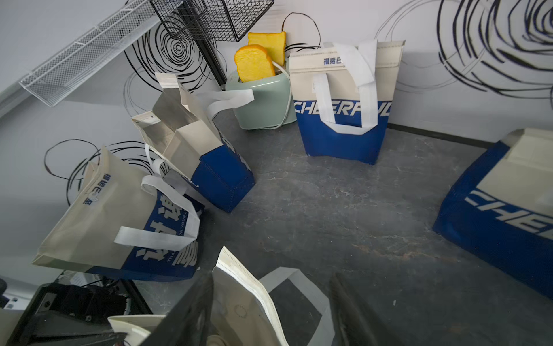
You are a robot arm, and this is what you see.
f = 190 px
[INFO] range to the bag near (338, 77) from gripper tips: 35 centimetres.
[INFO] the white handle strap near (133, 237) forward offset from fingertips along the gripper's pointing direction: 19 centimetres.
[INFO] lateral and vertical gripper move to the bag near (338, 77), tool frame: 12 centimetres right, 7 centimetres up.
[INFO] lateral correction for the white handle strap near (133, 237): Left.
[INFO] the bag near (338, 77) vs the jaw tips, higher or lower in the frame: Higher.
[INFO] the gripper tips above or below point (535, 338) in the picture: Above.
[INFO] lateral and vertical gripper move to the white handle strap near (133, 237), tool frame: 24 centimetres left, 16 centimetres down.
